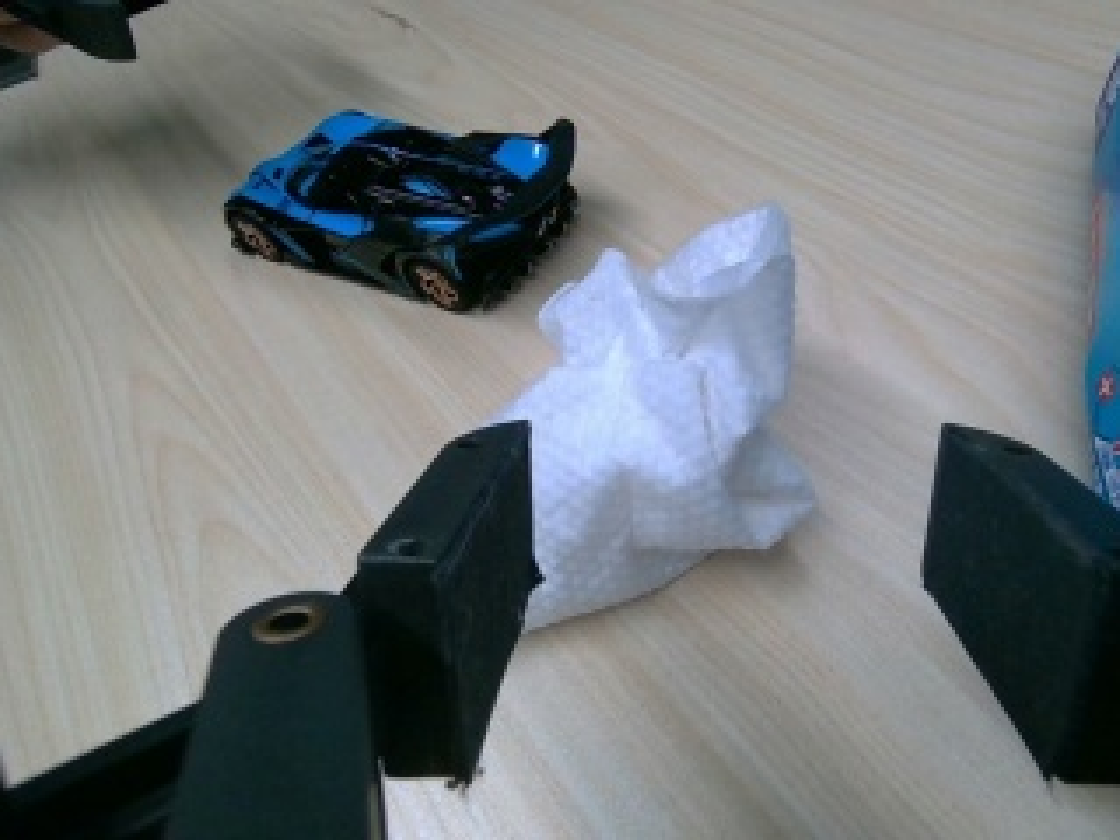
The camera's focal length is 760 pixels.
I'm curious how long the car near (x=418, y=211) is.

5.1 inches

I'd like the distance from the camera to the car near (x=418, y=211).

9.7 inches

